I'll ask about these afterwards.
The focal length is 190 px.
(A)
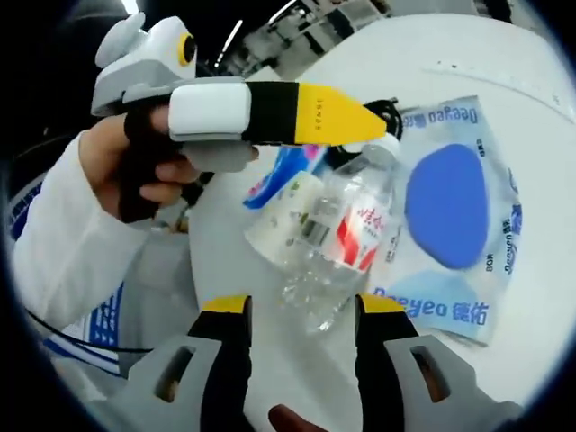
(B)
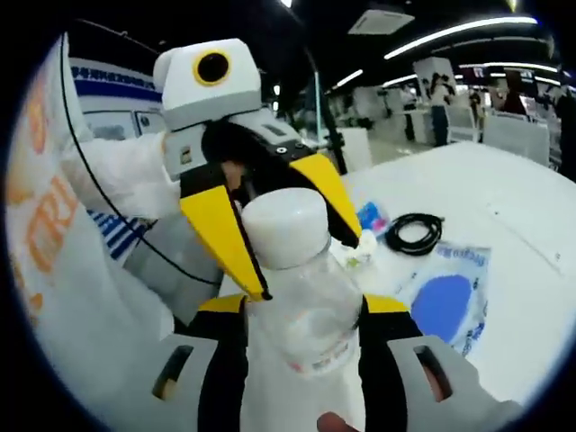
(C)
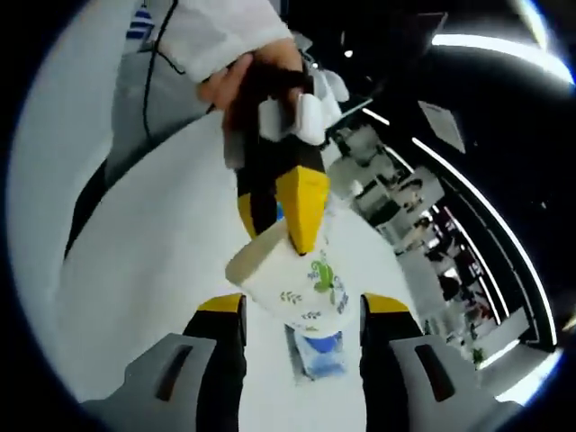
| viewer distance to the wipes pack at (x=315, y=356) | 0.238 meters |
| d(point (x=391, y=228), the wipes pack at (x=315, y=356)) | 2.785 meters |
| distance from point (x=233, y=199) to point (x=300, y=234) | 0.293 meters |
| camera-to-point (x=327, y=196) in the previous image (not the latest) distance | 0.083 meters |
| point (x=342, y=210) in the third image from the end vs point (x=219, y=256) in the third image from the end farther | Point (x=219, y=256) in the third image from the end |
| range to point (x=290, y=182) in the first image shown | 0.178 meters |
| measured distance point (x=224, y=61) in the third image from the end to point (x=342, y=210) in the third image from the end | 5.206 meters |
